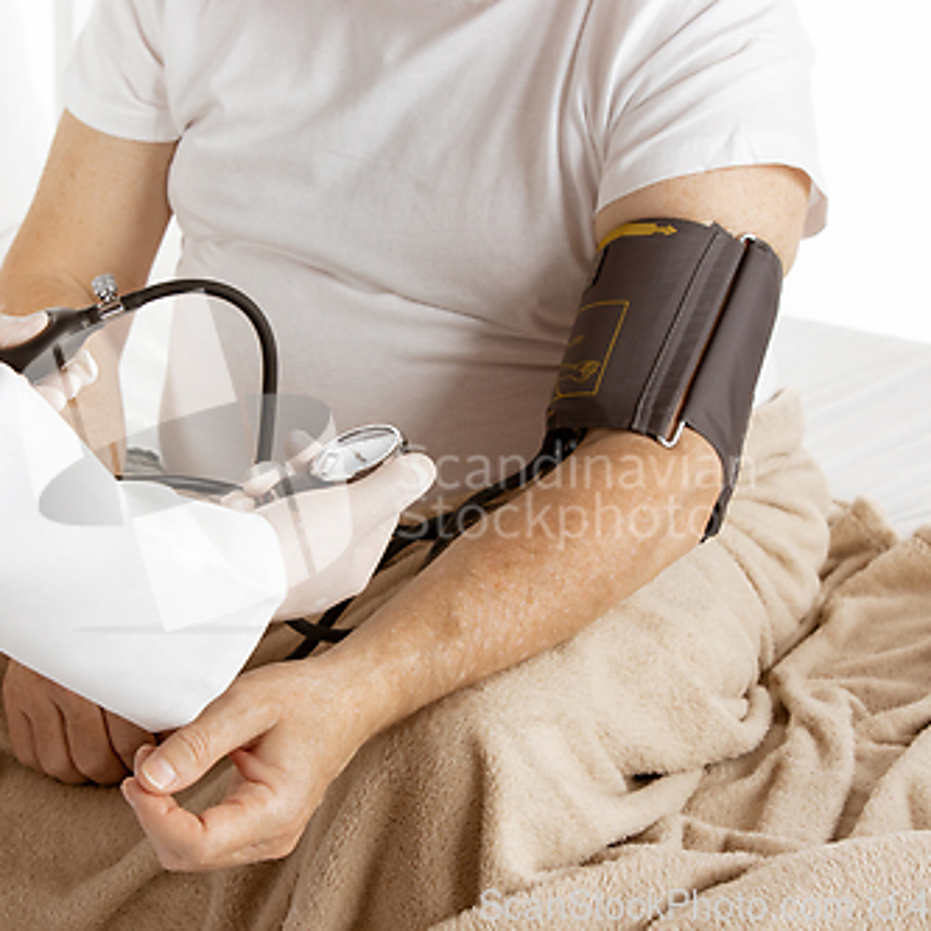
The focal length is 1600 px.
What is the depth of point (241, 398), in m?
0.900
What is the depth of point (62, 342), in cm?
86.5
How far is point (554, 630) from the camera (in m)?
0.923
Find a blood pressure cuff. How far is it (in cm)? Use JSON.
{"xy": [672, 339], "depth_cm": 94.0}
